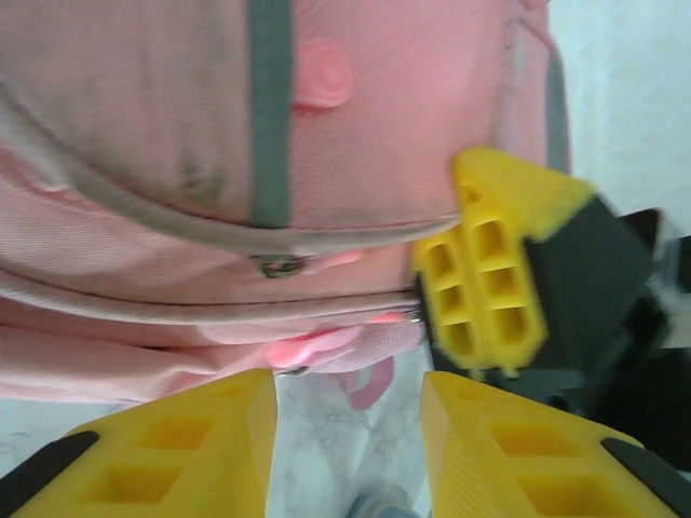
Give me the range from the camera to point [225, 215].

8.4 cm

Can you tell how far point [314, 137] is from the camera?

9.1 cm

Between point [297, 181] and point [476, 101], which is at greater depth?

Point [476, 101]

